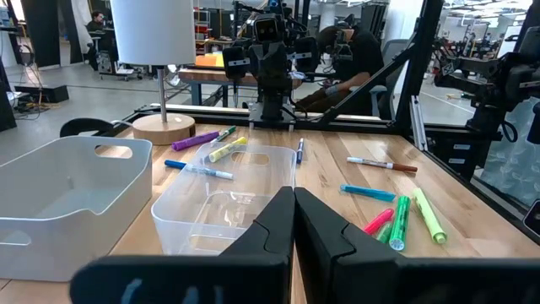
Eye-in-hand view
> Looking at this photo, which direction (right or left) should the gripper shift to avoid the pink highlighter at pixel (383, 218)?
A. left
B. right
A
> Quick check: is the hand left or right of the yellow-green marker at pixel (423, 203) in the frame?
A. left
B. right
A
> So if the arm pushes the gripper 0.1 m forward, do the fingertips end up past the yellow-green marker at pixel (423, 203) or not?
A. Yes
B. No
B
